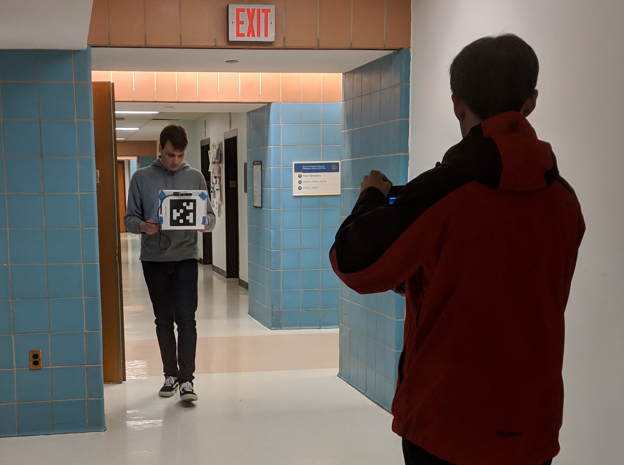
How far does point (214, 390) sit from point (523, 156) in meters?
3.26

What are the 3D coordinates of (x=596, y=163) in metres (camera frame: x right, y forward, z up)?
(0.92, 2.04, 0.22)

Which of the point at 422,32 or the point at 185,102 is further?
the point at 185,102

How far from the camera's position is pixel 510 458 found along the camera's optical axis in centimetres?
116

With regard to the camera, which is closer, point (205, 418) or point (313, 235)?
point (205, 418)

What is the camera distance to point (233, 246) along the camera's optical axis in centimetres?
922

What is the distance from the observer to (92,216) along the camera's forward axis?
3201mm

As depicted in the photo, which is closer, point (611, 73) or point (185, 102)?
point (611, 73)

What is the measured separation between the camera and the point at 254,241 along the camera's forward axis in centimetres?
641

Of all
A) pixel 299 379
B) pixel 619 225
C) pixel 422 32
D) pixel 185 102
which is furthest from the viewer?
pixel 185 102

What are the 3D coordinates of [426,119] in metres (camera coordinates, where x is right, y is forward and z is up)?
(0.60, 3.27, 0.59)

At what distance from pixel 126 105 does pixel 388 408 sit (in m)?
3.89

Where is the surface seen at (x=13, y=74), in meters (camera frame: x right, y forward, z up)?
(-1.46, 3.07, 0.77)

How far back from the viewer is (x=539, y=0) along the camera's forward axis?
2314mm

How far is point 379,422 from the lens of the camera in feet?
11.3

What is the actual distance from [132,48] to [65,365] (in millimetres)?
1698

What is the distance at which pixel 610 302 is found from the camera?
1995 millimetres

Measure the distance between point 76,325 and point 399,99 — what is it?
6.92 feet

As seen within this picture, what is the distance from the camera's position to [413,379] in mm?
1213

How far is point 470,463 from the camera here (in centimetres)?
116

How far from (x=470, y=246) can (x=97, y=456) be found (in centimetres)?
250

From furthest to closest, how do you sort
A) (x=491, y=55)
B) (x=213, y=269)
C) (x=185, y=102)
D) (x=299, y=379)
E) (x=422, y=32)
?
(x=213, y=269) → (x=185, y=102) → (x=299, y=379) → (x=422, y=32) → (x=491, y=55)

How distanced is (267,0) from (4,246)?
186cm
